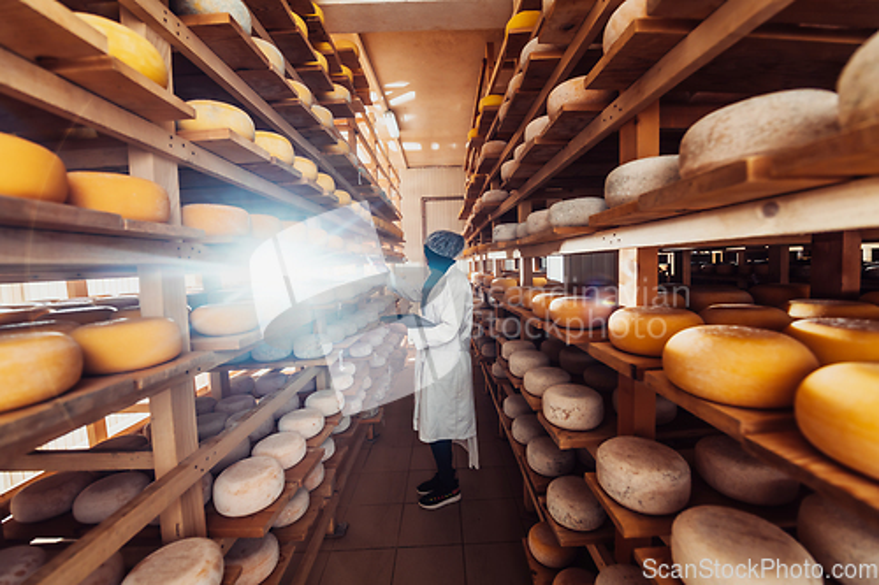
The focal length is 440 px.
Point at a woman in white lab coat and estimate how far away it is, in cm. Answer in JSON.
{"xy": [443, 364], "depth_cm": 250.8}
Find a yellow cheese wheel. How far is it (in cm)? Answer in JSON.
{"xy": [737, 364], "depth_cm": 84.5}
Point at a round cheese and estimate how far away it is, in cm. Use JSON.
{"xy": [758, 129], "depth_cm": 76.6}
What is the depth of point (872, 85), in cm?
60.4
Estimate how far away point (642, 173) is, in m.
1.142
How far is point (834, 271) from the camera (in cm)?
132.8
